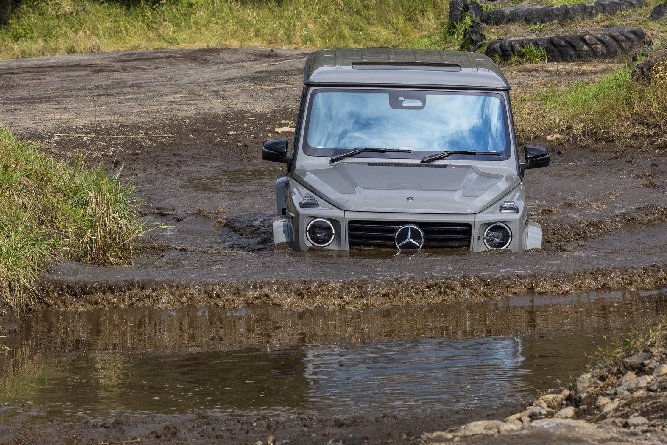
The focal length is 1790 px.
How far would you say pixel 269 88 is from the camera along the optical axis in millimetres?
34467

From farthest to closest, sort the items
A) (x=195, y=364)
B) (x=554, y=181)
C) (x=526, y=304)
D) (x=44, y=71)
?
(x=44, y=71), (x=554, y=181), (x=526, y=304), (x=195, y=364)

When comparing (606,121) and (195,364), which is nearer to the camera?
(195,364)

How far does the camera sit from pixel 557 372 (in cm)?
842

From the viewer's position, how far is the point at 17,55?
44835mm

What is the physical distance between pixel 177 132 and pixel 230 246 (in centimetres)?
1217

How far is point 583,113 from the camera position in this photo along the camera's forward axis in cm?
2660

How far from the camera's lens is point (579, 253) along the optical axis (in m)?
13.5

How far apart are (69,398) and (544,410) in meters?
2.32

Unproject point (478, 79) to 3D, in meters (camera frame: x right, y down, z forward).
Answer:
(1.06, -1.04, 13.08)

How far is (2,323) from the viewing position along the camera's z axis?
11.0m

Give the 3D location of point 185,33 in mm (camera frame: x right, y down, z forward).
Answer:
(-4124, -5274, 50121)

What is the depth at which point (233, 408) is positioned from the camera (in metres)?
7.58

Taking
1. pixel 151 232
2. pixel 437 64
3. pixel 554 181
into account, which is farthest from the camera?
pixel 554 181

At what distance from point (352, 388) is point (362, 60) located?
6.01 m

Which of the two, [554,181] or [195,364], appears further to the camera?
[554,181]

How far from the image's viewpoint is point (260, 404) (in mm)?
7675

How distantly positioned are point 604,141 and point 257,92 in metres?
10.2

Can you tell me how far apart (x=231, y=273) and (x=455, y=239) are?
1.55 m

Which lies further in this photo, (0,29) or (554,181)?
(0,29)

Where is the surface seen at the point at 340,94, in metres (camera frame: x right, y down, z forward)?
(0.05, -0.93, 13.06)

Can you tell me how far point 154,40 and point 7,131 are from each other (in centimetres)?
3043

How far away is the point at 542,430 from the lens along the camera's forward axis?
6.10 metres
